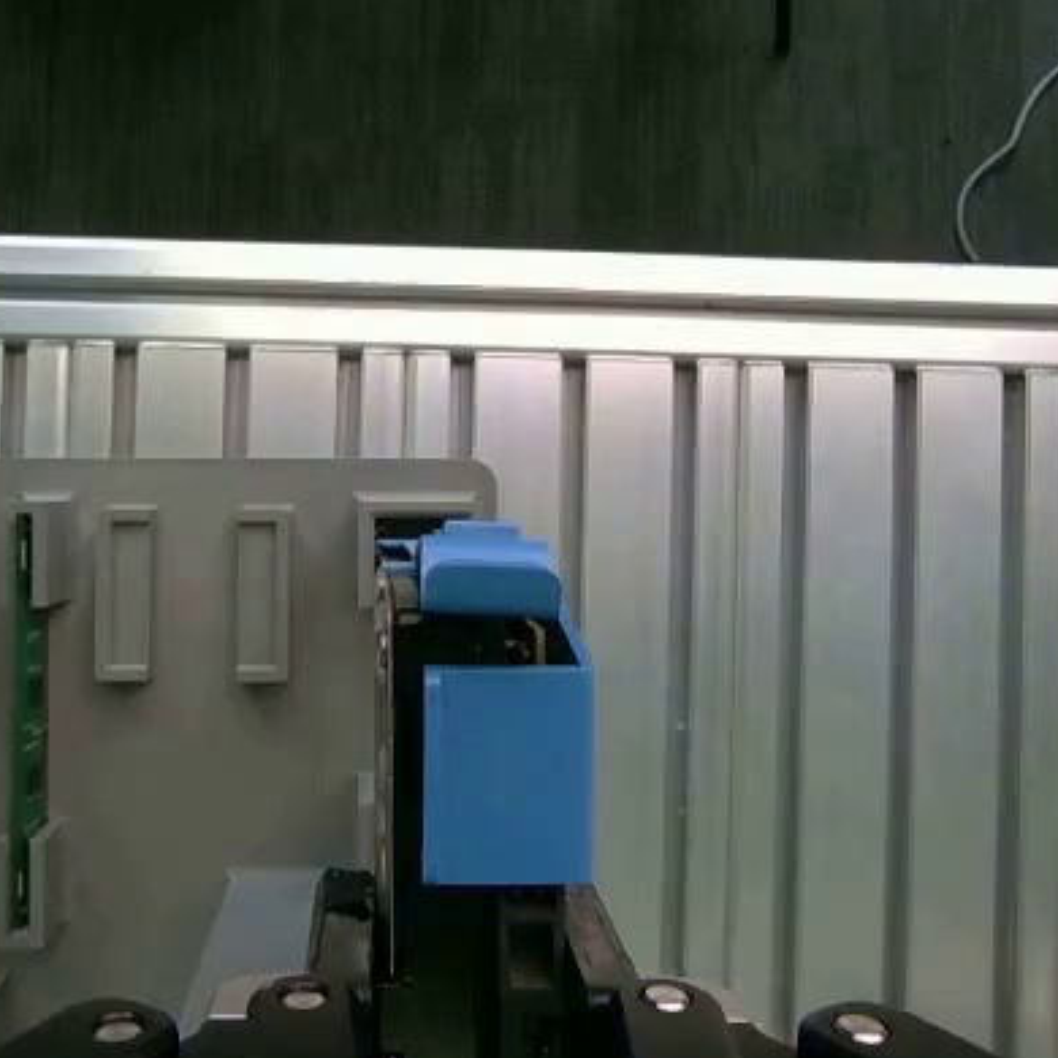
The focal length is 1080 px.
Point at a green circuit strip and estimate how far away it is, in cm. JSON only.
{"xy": [25, 622], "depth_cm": 34.8}
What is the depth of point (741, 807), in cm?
37.8
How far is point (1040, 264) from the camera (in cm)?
122.3
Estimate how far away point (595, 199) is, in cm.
121.1
